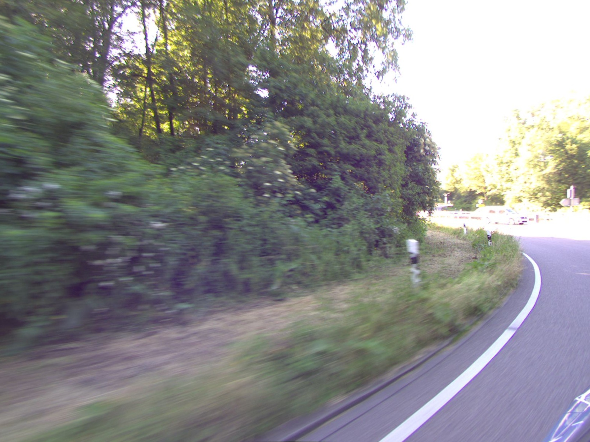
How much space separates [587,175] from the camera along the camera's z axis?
64278mm

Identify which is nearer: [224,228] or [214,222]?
[214,222]

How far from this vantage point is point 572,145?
65.1m

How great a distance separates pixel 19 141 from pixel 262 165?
5478 mm

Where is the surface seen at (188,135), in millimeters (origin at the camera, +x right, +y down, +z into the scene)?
(-4098, -3191, 14107)

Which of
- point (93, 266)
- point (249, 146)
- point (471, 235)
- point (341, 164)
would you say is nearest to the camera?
point (93, 266)

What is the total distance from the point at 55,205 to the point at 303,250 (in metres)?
5.06

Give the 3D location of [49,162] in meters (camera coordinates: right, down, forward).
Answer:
(-4.21, -0.97, 6.24)

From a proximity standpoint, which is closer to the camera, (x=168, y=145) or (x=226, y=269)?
(x=226, y=269)

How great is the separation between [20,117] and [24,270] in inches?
124

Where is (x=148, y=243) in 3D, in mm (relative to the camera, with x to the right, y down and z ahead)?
(-2421, 358, 6040)

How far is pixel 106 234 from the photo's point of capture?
17.3ft

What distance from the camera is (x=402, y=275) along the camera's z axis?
9920 millimetres

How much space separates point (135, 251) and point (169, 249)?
72 cm

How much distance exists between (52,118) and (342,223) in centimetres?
770

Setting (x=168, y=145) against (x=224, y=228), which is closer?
(x=224, y=228)

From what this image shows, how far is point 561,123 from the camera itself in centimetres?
7421

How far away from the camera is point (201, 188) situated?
752cm

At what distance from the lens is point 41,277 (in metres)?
4.74

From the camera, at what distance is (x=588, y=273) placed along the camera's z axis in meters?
9.66

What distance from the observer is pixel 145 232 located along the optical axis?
239 inches

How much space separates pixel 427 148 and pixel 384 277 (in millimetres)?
11067

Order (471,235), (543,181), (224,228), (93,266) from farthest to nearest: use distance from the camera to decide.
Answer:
(543,181) → (471,235) → (224,228) → (93,266)
